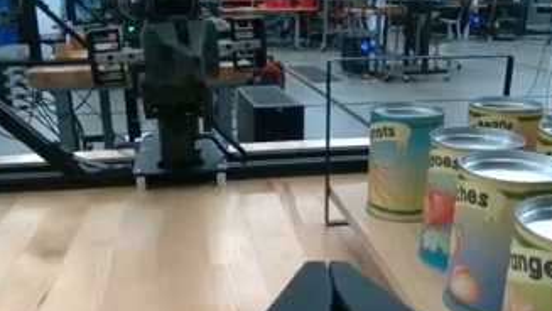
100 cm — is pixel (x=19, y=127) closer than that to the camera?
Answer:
yes
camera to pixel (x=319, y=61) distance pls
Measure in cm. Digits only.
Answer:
419.6
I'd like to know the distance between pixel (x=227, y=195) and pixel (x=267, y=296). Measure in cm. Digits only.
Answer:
26.2
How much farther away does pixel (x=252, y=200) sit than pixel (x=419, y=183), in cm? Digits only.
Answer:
20.0
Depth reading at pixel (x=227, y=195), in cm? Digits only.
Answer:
70.6
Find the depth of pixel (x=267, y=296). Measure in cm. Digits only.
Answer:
46.0
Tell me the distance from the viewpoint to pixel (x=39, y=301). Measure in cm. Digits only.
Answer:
45.5
